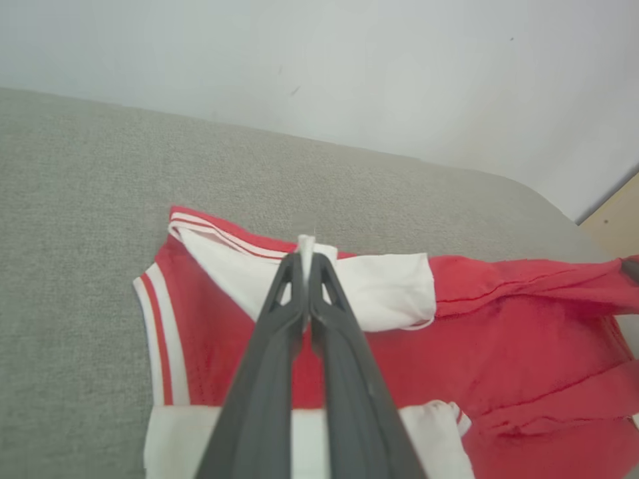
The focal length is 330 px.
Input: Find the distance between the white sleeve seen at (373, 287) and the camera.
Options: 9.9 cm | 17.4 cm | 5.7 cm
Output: 17.4 cm
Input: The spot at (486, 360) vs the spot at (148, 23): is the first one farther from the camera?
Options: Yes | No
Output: No
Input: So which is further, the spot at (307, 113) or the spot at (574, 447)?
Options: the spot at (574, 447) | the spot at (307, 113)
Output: the spot at (307, 113)
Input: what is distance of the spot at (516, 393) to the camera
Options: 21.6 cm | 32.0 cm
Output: 21.6 cm
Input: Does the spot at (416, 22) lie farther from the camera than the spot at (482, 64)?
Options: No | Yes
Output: No
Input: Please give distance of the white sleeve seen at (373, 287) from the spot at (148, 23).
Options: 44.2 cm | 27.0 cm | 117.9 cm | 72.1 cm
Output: 44.2 cm
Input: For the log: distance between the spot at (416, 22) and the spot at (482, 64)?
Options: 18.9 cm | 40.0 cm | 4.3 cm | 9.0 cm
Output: 18.9 cm
